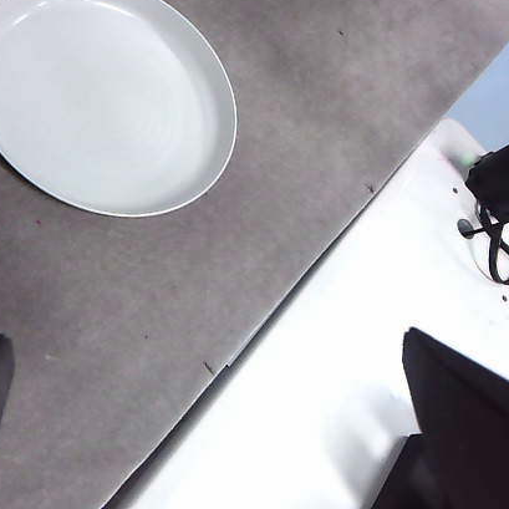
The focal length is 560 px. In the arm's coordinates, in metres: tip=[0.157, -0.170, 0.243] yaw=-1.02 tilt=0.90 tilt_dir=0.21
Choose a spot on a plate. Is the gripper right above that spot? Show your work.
Plate: at (102, 95)
Going straight down, the gripper lands at: (53, 444)
Offset right in the picture ≈ 0.004 m
Offset up in the picture ≈ 0.225 m
Picture right, in the arm's axes = (cos(yaw), sin(yaw)) = (cos(-1.02), sin(-1.02)) = (0.523, -0.852)
Picture up, in the arm's axes = (-sin(yaw), cos(yaw)) = (0.852, 0.523)
Move = offset right · picture right + offset up · picture up = 0.004 · (0.523, -0.852) + 0.225 · (0.852, 0.523) = (0.194, 0.114) m
New position = tip + move = (0.157, -0.170) + (0.194, 0.114) = (0.351, -0.056) m
Length of the move = √(0.194² + 0.114²) = 0.225 m
Lined up (within 0.02 m)? 0.225 ≥ 0.02, so no
